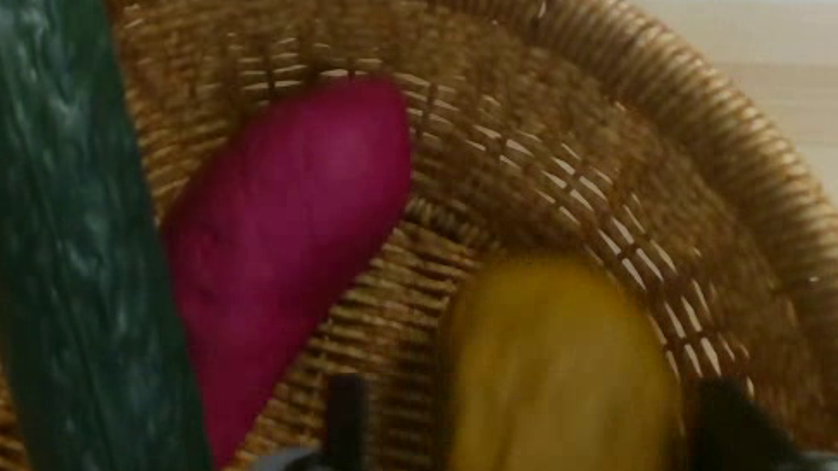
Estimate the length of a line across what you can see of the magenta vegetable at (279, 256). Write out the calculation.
Physical size ~ 4.9 cm
Edge pixels: (185, 190), (338, 298)
Size in the image = sqrt((338 - 185)**2 + (298 - 190)**2) = 187 px
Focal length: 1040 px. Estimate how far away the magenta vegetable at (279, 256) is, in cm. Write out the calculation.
Distance = focal length * physical size / size in the image = 1040 * 4.9 / 187 = 27.3 cm
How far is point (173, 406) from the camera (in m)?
0.232
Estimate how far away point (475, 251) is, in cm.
28.1
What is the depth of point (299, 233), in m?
0.255
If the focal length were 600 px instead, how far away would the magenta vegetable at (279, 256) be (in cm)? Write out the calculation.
Distance = focal length * physical size / size in the image = 600 * 4.9 / 187 = 15.7 cm
